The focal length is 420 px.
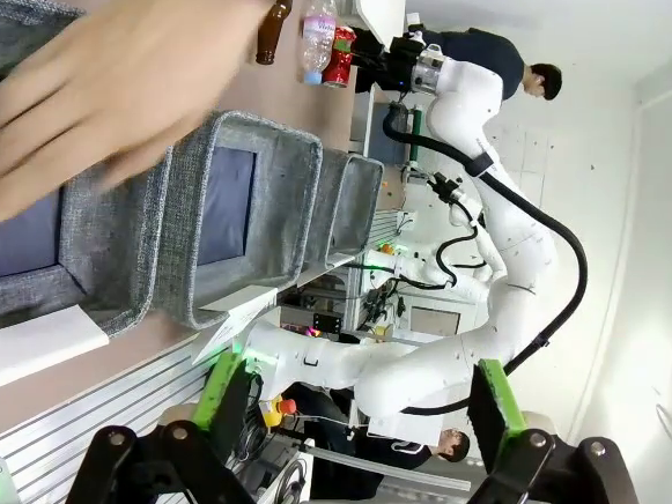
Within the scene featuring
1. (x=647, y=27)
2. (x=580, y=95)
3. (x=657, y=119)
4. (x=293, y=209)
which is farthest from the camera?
(x=580, y=95)

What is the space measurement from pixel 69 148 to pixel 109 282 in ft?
0.674

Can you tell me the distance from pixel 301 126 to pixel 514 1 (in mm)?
2199

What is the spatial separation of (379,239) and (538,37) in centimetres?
184.1

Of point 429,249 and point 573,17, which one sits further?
point 429,249

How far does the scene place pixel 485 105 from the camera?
706 millimetres

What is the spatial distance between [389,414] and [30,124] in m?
0.846

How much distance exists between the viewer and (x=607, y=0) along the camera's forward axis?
171.0cm

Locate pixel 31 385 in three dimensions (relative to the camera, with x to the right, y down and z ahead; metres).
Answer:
(-0.269, 0.116, 0.288)

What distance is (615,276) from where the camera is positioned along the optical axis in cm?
264.2

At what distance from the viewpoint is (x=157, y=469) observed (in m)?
0.083

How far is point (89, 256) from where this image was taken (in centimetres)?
32.7

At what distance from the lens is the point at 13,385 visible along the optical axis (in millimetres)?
268

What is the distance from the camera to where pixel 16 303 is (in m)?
0.270

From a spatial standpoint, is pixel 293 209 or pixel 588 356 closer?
pixel 293 209

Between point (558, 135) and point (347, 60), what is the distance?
8.467 feet

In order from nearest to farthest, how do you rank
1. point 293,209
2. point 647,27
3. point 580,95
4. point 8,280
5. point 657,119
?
point 8,280 → point 293,209 → point 647,27 → point 657,119 → point 580,95

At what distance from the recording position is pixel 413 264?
2059 millimetres

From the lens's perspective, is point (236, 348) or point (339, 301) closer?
point (236, 348)

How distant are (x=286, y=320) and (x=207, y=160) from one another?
1.870 meters

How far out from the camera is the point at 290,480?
109.6 cm

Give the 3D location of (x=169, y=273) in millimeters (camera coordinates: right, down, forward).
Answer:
(-160, 20, 382)

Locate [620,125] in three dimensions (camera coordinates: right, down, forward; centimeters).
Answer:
(213.5, -96.4, 254.6)
